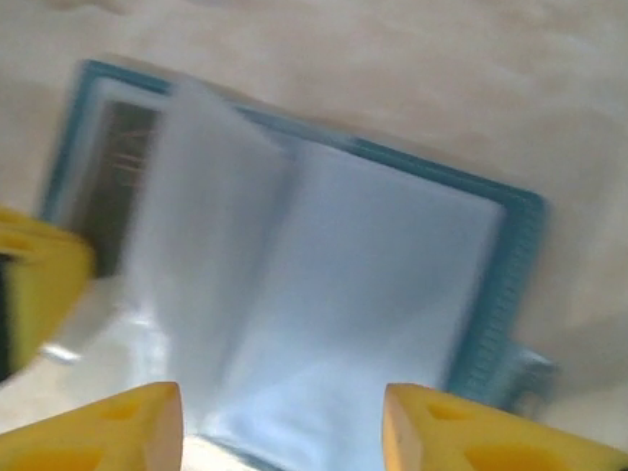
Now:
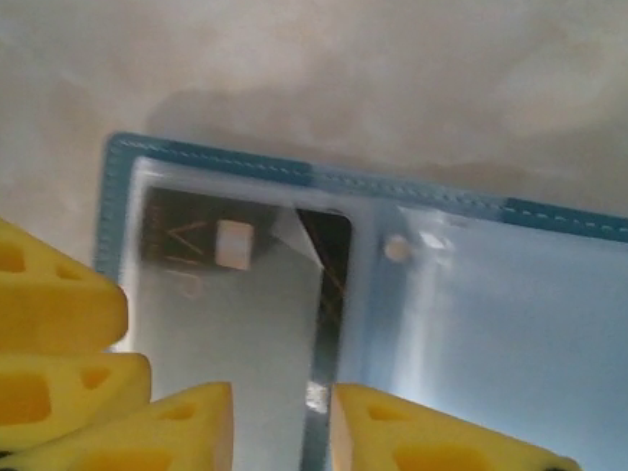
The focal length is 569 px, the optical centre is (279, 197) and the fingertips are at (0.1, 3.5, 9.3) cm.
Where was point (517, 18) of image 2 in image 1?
[353, 18]
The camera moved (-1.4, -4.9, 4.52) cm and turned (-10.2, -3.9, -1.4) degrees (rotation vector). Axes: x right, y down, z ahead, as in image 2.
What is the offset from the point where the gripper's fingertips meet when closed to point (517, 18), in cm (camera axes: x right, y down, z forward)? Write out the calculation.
Same point in image 1: (353, 18)
Lens distortion: small
Without the rotation = (353, 18) rotated by (10.2, 3.9, 1.4) degrees = (406, -102)
Parallax in y = -102 - 18 = -120 px
Pixels from centre = -102 - 197 = -299 px
Depth = (focal length × move down - pixels from centre × move ahead) / parallax = (569 × (-4.9) - (-299) × 4.52) / (-120) = (-2788.1 - (-1351.48)) / (-120) = -1436.62 / (-120) = 12.0 cm
Right of the camera = (x - centre x) × depth / focal length = (517 - 279) × 12.0 / 569 = 5.0 cm
Down from the camera = (y - centre y) × depth / focal length = (18 - 197) × 12.0 / 569 = -3.8 cm
Offset = (right, down, depth) - fingertips = (5.0, -3.8, 12.0) - (0.1, 3.5, 9.3) = (4.9, -7.3, 2.7) cm
Would the fingertips close on that exact spot? no
